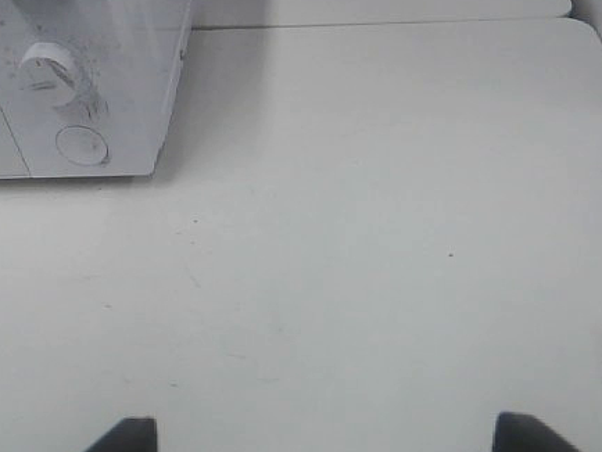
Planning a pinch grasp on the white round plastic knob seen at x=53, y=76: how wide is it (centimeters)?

In reality, the white round plastic knob seen at x=53, y=76 is 4.0 centimetres wide.

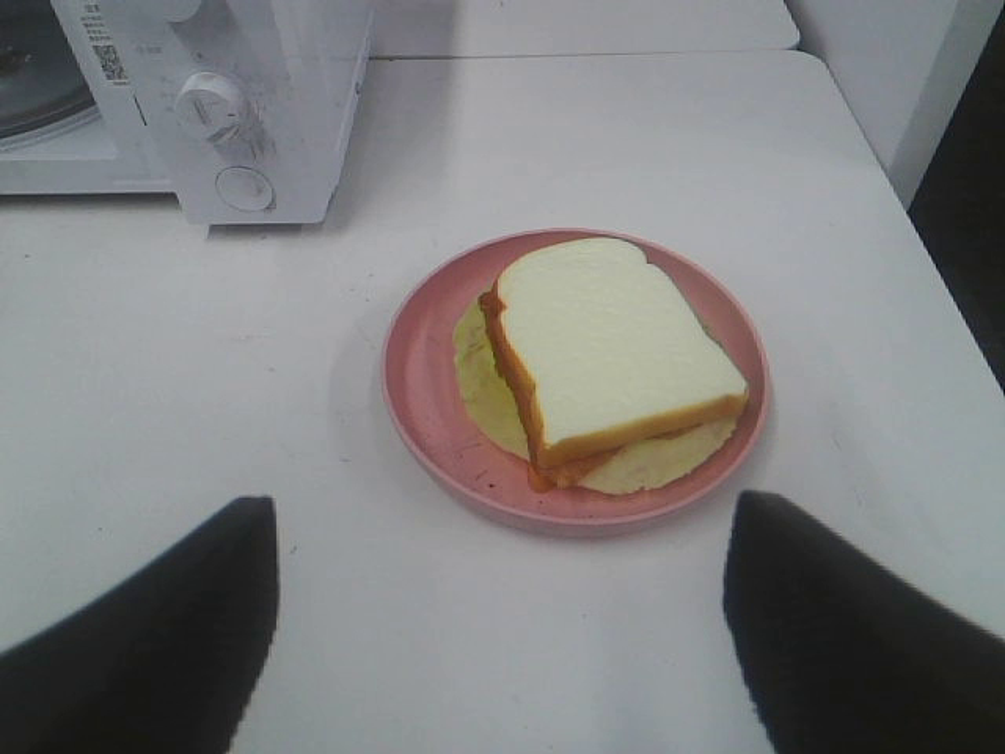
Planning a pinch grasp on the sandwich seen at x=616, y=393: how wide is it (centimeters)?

In reality, the sandwich seen at x=616, y=393 is 14.7 centimetres wide.

